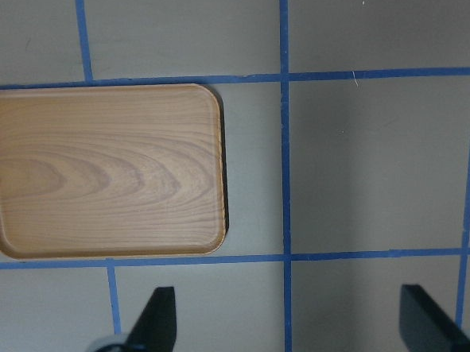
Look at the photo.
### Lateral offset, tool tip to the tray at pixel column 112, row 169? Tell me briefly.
About 19.9 centimeters left, I think.

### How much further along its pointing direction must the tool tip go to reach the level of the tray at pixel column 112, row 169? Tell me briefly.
That'd be 31.7 centimeters.

